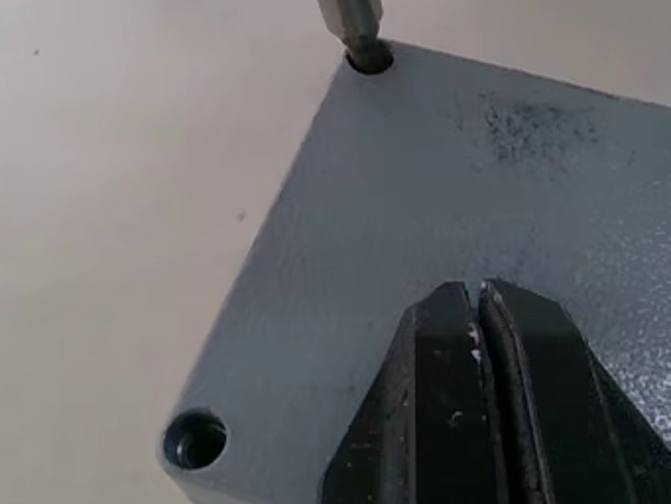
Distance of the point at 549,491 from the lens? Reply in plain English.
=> It's about 60 mm away.
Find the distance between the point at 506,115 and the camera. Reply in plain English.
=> Close to 121 mm.
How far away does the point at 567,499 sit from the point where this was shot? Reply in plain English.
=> The camera is 60 mm from the point at 567,499.
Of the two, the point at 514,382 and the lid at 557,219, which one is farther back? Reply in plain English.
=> The lid at 557,219 is deeper.
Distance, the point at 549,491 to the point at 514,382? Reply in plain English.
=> Best guess: 14 mm.
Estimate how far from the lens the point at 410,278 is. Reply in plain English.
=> I'd say 109 mm.
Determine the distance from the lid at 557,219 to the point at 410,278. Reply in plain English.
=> Roughly 24 mm in a straight line.
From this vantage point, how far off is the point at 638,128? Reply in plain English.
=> Somewhere near 117 mm.
